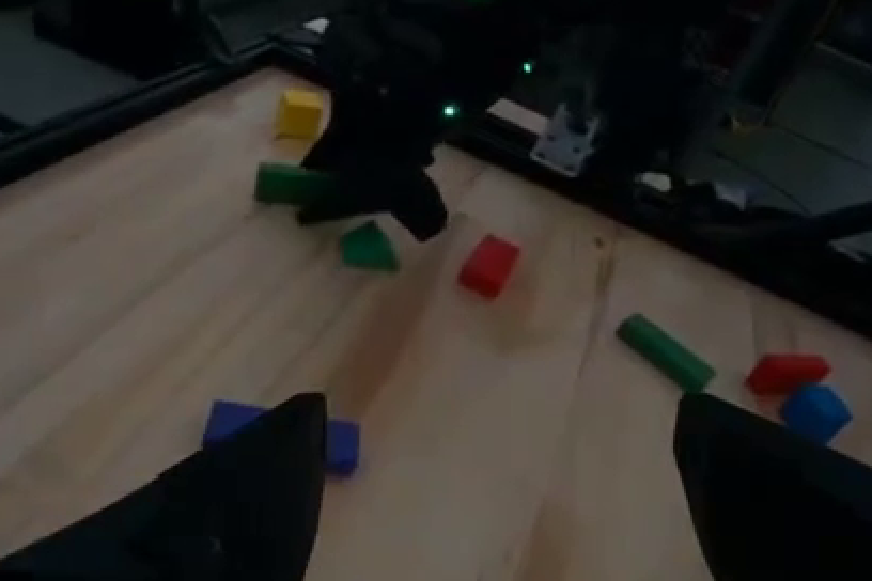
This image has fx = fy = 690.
<question>Asked to hand over the left-hand one of the two as seen in the picture, which would you give, the red block seen at (x=488, y=270) or the green bar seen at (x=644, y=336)?</question>
<answer>the red block</answer>
<question>Suppose something hits the green bar on the side next to the red block seen at (x=488, y=270). Does the green bar move right or left in the image?</question>
<answer>right</answer>
